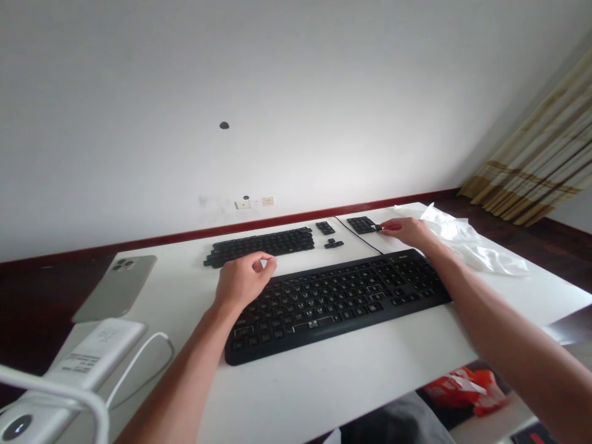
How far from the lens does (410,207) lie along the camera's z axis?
59.9cm

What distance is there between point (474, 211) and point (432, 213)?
188.3 centimetres

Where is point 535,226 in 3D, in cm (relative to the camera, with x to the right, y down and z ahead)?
(210.8, 5.2, 157.1)

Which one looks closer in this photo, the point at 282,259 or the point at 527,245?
the point at 282,259

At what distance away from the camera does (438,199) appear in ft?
6.546

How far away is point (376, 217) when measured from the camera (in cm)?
56.5

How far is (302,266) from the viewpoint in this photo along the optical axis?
1.313ft

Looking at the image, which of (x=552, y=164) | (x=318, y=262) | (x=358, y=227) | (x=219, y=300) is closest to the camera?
(x=219, y=300)

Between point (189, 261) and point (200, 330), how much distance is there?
214 mm

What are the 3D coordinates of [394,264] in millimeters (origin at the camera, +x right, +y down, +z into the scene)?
(214, 122, 402)

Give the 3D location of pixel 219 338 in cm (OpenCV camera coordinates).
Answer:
(-10.2, 20.8, 26.4)

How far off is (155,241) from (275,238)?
1420mm

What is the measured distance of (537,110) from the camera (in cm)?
127.0

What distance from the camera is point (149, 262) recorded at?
1.433 feet

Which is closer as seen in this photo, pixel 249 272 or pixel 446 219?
pixel 249 272

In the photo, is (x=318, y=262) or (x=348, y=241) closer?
(x=318, y=262)

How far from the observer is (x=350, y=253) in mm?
439

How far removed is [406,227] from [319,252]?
215mm

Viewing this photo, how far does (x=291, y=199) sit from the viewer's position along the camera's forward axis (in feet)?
4.663

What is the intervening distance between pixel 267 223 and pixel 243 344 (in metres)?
1.273

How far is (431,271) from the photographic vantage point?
1.270 feet

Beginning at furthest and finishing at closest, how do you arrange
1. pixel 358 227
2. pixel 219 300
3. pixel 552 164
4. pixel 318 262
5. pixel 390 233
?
pixel 552 164, pixel 358 227, pixel 390 233, pixel 318 262, pixel 219 300

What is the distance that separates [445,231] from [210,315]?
1.945 ft
